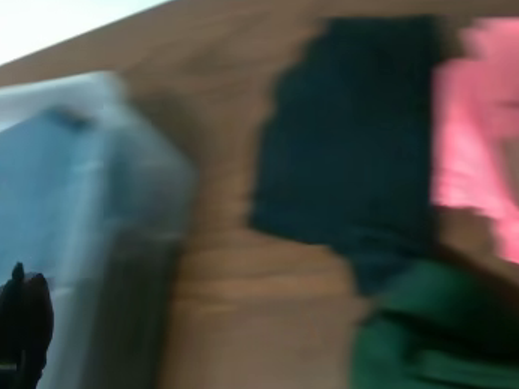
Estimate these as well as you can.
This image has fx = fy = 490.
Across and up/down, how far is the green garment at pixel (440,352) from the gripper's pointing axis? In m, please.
The in-plane displacement from the gripper axis to the green garment at pixel (440,352) amounts to 0.090 m to the right and 0.171 m down.

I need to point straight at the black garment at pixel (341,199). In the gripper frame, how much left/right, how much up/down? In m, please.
The alignment correction needed for the black garment at pixel (341,199) in the gripper's own frame is 0.036 m to the right and 0.123 m down.

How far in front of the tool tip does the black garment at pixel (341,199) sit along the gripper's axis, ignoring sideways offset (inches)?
It's 9.6 in.

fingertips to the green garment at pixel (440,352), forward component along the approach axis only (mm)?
144 mm in the pointing direction.

